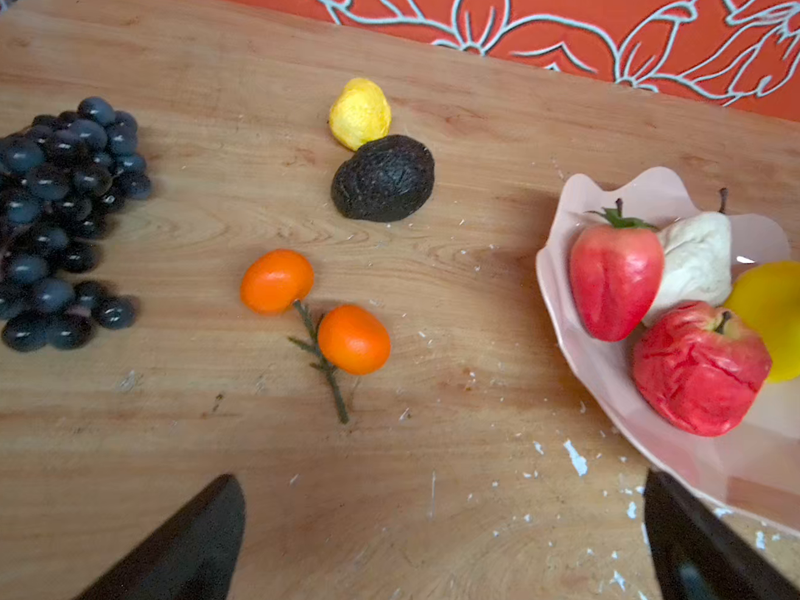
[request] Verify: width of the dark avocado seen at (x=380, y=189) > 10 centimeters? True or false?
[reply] False
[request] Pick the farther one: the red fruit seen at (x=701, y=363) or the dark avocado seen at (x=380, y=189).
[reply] The dark avocado
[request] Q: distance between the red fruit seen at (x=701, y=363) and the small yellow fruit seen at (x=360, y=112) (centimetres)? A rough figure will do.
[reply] 30 centimeters
